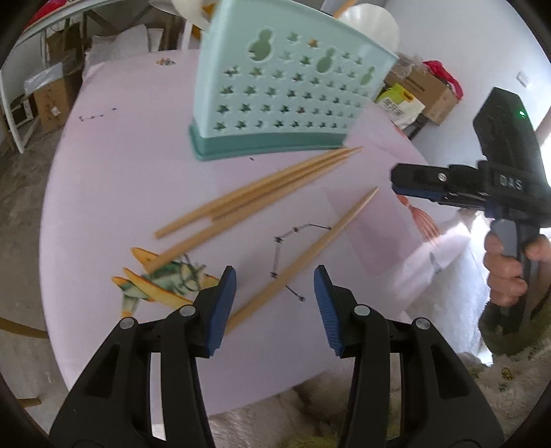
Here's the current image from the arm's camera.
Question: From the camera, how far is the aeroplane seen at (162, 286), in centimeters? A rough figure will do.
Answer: about 12cm

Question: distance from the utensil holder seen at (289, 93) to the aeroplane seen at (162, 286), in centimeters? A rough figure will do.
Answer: about 17cm

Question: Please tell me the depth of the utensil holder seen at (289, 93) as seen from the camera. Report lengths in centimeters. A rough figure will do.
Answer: about 16cm

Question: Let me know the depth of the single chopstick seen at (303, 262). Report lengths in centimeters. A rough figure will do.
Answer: about 16cm

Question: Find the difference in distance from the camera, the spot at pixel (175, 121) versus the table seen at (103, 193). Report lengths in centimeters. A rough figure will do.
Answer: about 7cm

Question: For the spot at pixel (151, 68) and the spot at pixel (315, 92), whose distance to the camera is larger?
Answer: the spot at pixel (151, 68)

